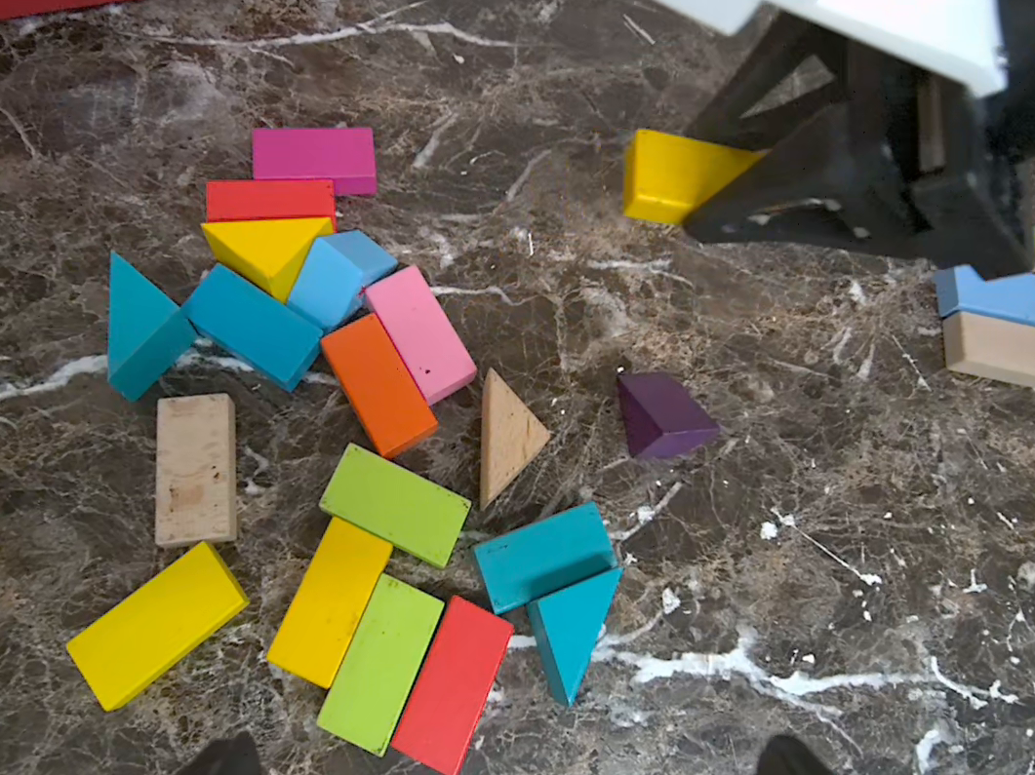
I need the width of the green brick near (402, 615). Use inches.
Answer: 1.2 in.
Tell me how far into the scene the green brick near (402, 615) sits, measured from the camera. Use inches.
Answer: 10.8 in.
